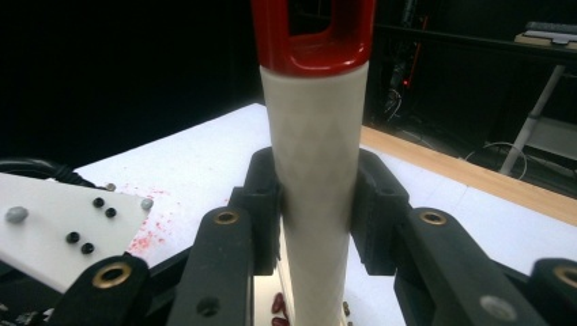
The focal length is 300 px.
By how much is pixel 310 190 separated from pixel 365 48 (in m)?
0.04

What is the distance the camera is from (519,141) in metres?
1.36

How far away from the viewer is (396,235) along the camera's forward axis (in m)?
0.07

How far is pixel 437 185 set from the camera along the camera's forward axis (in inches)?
14.92

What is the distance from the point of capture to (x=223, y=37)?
4.139 ft

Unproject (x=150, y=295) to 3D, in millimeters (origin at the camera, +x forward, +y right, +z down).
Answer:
(60, -28, 27)

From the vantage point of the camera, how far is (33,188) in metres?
0.11

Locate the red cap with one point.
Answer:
(313,41)

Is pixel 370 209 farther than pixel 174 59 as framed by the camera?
No

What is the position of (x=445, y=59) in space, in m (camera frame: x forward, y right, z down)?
(1.669, 0.895, -0.589)

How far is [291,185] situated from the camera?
83 millimetres

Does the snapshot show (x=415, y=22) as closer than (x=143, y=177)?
No

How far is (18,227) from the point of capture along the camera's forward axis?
9.9 cm

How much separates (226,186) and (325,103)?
0.31 m

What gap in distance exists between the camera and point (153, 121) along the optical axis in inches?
44.50

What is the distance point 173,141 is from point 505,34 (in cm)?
172.6

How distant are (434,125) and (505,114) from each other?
1.349 feet

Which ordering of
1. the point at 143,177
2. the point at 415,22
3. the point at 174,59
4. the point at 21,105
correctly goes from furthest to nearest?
the point at 415,22 > the point at 174,59 > the point at 21,105 > the point at 143,177
